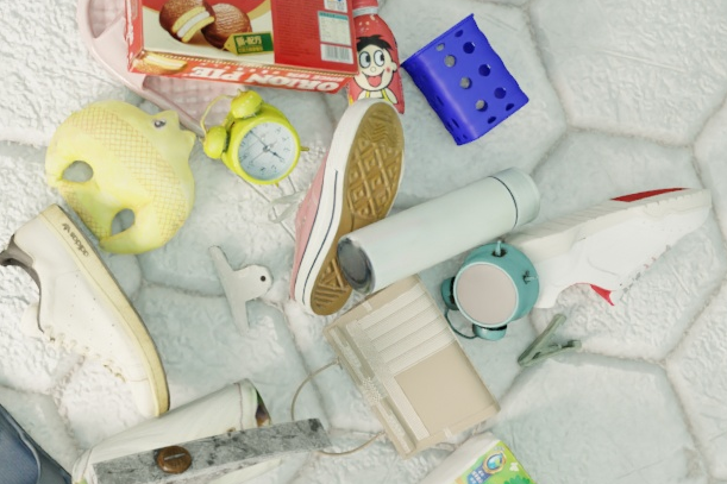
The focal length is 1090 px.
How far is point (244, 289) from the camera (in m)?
1.138
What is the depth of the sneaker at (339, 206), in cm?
115.5
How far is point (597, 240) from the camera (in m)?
1.163
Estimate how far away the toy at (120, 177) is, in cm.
113.6
